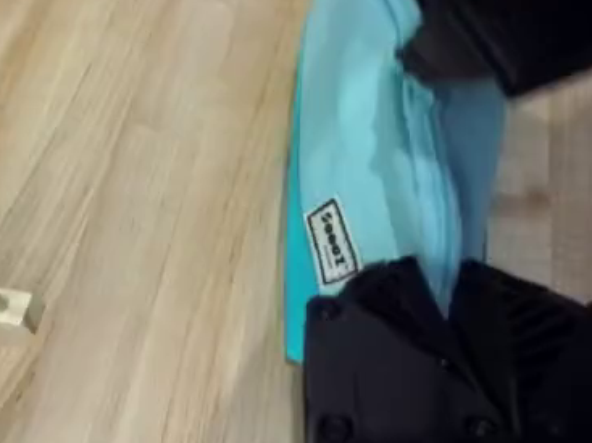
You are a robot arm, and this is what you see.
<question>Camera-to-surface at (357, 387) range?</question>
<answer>5.3 inches</answer>
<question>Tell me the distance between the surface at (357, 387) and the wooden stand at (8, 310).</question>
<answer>7.4 inches</answer>
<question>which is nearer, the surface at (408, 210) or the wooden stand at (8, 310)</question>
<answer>The surface at (408, 210)</answer>
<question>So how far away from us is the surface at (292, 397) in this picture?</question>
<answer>10.0 inches</answer>
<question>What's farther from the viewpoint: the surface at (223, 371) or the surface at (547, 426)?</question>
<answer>The surface at (223, 371)</answer>
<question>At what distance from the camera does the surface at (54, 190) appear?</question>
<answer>12.1 inches</answer>
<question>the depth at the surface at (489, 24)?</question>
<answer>6.7 inches</answer>
